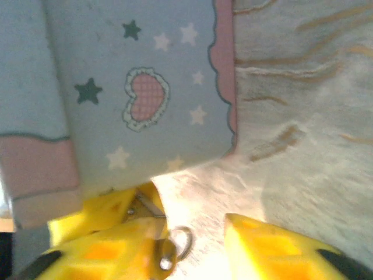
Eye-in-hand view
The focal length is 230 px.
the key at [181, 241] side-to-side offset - 0.5 cm to the left
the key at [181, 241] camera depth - 15.4 cm
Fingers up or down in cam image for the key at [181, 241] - down
